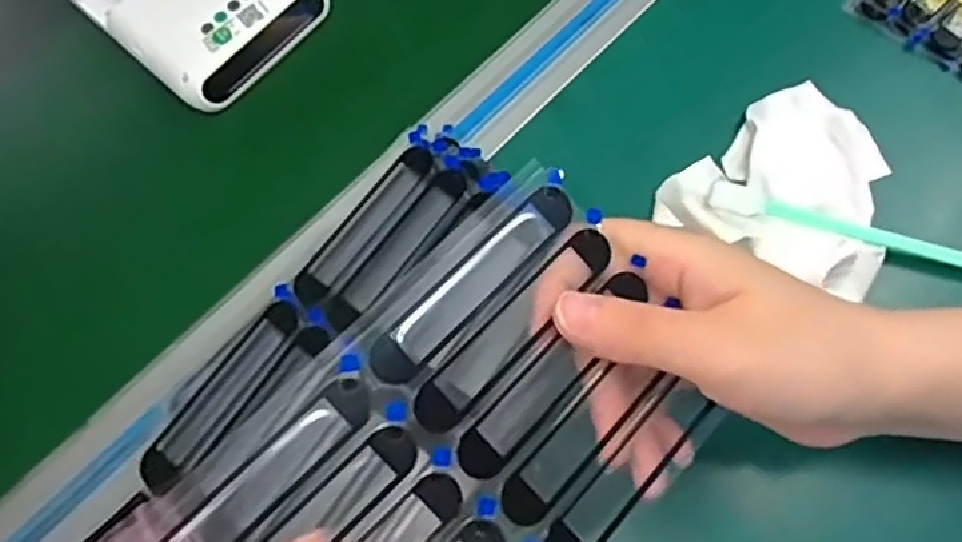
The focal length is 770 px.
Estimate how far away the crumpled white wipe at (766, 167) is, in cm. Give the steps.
Edge pixels: (664, 180), (880, 269)
Actual span ≈ 10.6 cm
Span in pixels = √((880 − 664)² + (269 − 180)²) = 234 px
Depth = focal length × actual span / span in pixels = 770 × 10.6 / 234 = 34.9 cm
